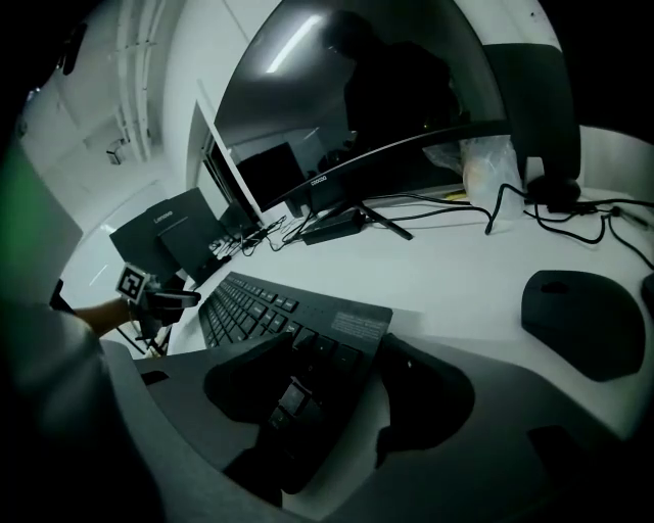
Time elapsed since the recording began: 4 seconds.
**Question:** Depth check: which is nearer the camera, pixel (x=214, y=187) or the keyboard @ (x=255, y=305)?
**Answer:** The keyboard @ (x=255, y=305) is in front.

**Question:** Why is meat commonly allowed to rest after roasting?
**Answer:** Resting allows the juices to redistribute, so the meat remains moist when it is carved.

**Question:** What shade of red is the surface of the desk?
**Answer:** The desk is white, not red.

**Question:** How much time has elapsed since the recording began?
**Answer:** The elapsed time is 4 seconds.

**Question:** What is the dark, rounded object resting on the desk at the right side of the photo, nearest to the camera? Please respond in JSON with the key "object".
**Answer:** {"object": "computer mouse"}

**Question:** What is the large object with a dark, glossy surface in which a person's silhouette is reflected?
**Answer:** It is a computer monitor.

